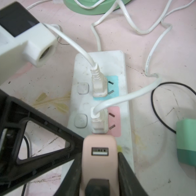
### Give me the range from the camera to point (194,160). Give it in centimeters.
I'd estimate 11.3 cm.

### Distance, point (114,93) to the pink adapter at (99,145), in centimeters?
They're about 8.0 cm apart.

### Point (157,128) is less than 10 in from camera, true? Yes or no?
Yes.

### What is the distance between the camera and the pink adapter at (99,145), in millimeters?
85 mm.

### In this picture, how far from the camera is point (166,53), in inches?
Close to 7.4 in.

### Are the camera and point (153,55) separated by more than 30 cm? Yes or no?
No.

